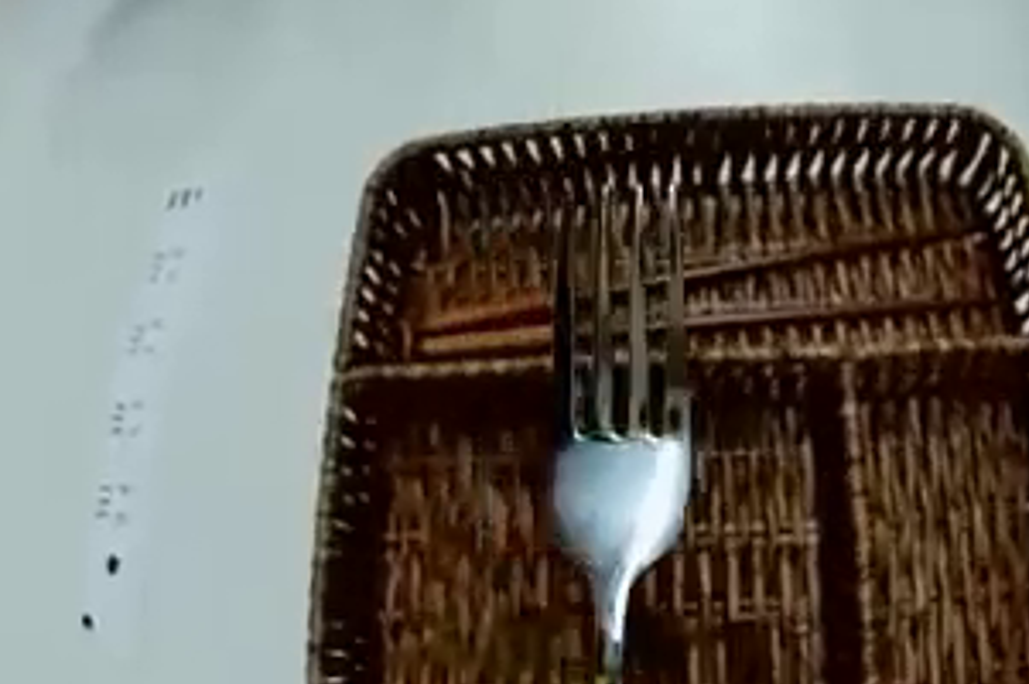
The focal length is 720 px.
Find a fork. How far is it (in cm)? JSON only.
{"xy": [623, 459], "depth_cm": 12.4}
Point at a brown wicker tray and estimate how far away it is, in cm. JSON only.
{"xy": [890, 586], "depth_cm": 22.6}
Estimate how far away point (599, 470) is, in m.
0.12
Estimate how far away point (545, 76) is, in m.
0.34
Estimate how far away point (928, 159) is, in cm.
26.8
